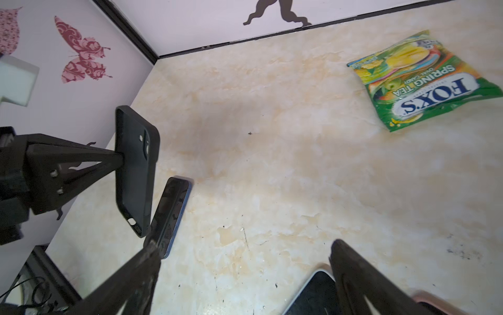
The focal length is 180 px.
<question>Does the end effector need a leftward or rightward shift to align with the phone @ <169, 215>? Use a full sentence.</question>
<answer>Horizontally, the phone @ <169, 215> is offset from the gripper to the left.</answer>
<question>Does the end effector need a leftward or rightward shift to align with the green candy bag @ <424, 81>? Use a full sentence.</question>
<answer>Horizontally, the green candy bag @ <424, 81> is offset from the gripper to the right.</answer>
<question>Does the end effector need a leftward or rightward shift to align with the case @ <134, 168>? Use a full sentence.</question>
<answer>Horizontally, the case @ <134, 168> is offset from the gripper to the left.</answer>
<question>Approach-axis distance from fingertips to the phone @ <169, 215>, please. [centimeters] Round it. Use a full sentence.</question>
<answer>Looking down the gripper's axis, the fingertips are behind the phone @ <169, 215> by 21 cm.</answer>
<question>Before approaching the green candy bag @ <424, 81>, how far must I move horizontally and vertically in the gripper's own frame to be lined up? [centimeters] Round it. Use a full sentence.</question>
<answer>The alignment correction needed for the green candy bag @ <424, 81> in the gripper frame is 27 cm right and 5 cm up.</answer>
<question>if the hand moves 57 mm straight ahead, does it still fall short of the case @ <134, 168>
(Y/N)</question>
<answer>Y</answer>
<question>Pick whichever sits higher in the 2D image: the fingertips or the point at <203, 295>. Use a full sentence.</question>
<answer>In the 2D image, the fingertips appear higher than the point at <203, 295>.</answer>
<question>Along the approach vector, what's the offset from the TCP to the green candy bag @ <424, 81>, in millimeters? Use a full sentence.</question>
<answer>The remaining forward travel before the fingers are even with the green candy bag @ <424, 81> is 210 mm.</answer>
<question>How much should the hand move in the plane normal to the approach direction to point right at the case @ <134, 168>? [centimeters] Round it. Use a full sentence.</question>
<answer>To center the case @ <134, 168> on the tool axis, the gripper moves 13 cm left and 3 cm down.</answer>
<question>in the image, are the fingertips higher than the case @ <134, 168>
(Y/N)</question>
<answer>N.</answer>
